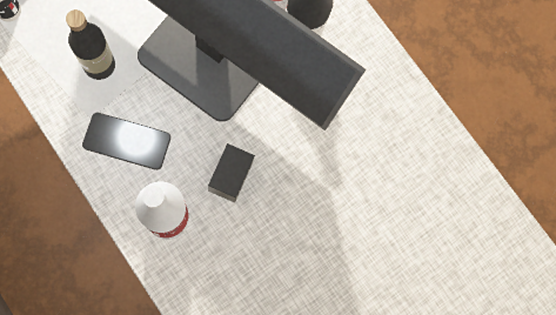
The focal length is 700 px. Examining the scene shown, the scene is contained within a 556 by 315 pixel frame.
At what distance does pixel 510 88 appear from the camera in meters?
2.015

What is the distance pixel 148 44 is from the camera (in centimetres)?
131.5

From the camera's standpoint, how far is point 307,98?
1120 millimetres

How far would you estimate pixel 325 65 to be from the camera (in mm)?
949

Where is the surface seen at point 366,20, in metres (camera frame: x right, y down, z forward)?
(0.174, -0.270, 1.372)

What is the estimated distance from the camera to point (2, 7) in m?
1.249

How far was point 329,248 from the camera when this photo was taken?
1.284 metres

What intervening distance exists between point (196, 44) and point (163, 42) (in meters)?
0.066

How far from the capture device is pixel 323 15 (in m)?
1.162

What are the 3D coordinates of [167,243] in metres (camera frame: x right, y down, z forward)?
(-0.197, 0.154, 1.261)

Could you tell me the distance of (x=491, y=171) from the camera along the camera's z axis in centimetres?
133.6

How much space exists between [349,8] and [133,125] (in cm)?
47.9

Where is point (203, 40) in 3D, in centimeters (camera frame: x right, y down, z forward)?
(-13.0, -20.5, 121.8)

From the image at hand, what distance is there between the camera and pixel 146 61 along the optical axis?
130.8cm
